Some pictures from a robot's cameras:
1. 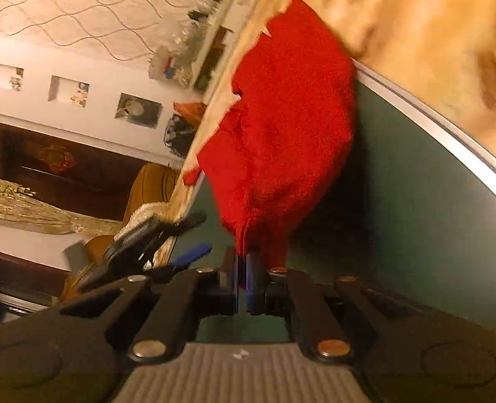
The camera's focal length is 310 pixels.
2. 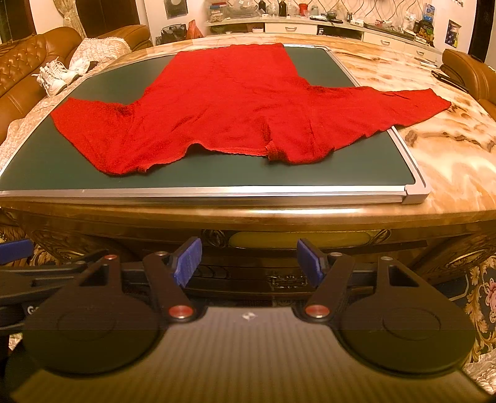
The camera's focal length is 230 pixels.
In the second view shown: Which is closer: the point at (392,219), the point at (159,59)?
the point at (392,219)
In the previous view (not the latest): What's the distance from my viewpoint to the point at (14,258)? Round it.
about 2.3 metres
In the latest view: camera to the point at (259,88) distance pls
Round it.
about 0.4 metres
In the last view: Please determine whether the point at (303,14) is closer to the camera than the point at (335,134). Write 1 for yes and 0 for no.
0
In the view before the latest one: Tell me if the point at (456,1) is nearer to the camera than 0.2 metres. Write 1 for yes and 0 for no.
1
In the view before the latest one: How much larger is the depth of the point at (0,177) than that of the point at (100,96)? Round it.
about 0.4 metres
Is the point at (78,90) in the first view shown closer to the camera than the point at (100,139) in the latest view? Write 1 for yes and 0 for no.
0
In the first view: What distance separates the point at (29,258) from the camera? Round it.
about 2.4 metres
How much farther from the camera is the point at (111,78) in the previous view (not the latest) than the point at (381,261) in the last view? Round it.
2.1 metres
